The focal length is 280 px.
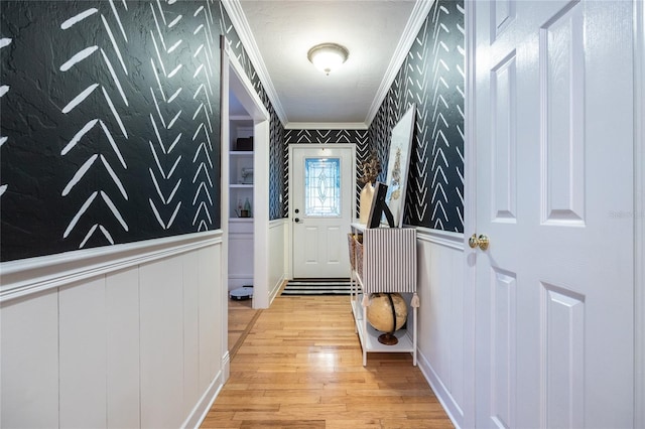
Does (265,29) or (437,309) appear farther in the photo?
(265,29)

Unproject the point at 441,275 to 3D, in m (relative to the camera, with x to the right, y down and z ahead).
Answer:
(0.65, 0.33, 1.53)

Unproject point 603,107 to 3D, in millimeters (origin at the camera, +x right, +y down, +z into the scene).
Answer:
(637, -244, 638)

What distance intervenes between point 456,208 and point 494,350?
62cm

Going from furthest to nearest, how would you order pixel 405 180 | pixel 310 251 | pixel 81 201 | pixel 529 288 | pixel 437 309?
1. pixel 310 251
2. pixel 405 180
3. pixel 437 309
4. pixel 529 288
5. pixel 81 201

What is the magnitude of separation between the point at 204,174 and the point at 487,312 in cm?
142

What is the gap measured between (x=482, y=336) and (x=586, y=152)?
799mm

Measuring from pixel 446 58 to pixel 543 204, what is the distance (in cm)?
102

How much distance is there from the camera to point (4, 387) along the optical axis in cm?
53

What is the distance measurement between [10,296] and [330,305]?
2761 millimetres

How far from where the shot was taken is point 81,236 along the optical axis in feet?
2.31

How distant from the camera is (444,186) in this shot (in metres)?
1.49

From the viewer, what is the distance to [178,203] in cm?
118

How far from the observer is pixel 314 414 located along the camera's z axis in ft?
4.58

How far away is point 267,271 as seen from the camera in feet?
9.82

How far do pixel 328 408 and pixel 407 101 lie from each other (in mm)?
2111

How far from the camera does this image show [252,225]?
149 inches

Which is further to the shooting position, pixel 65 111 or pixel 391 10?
pixel 391 10

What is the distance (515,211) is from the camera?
37.5 inches

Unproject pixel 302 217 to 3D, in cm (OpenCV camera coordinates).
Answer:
(-30, 4, 424)

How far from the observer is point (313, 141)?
4.22 m

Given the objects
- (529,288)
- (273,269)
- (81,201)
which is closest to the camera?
(81,201)

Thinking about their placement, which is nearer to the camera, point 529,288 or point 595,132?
point 595,132
